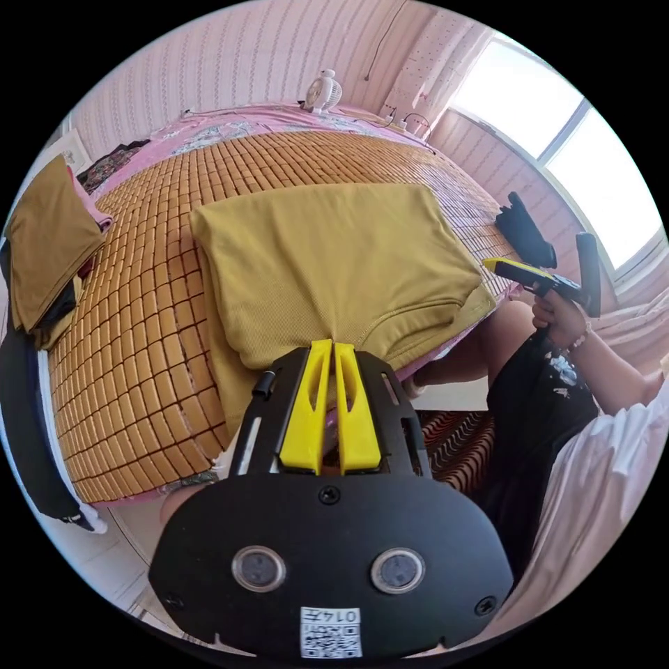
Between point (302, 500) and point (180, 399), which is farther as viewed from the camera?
point (180, 399)

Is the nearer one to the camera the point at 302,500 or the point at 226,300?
the point at 302,500

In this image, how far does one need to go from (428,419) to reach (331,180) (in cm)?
58.0

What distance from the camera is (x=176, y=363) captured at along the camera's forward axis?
17.0 centimetres

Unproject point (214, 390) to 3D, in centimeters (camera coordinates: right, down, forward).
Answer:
(-12.5, 5.0, 17.4)

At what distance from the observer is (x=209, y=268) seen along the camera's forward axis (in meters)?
0.20

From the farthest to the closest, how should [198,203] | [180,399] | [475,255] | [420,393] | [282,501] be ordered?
[420,393] > [475,255] > [198,203] > [180,399] > [282,501]

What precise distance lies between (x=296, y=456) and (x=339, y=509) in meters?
0.02

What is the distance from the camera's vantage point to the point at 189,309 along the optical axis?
0.19 metres

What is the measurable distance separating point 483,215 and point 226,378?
845 millimetres

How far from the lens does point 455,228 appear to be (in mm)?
382

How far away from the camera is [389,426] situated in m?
0.07

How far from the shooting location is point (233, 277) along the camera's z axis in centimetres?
17.9

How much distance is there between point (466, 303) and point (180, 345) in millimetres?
408

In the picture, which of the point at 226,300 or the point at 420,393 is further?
the point at 420,393

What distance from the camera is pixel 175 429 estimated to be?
0.15 metres

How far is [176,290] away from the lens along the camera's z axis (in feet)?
0.63

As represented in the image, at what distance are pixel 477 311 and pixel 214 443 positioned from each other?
0.41 meters

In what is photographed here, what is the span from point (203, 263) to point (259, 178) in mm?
255

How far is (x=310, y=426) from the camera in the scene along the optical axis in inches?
2.81

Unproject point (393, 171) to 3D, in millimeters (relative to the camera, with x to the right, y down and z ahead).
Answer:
(164, -496, 429)

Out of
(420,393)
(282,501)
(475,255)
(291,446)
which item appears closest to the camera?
(282,501)

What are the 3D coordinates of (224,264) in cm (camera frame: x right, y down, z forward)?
(-11.9, -8.1, 17.8)
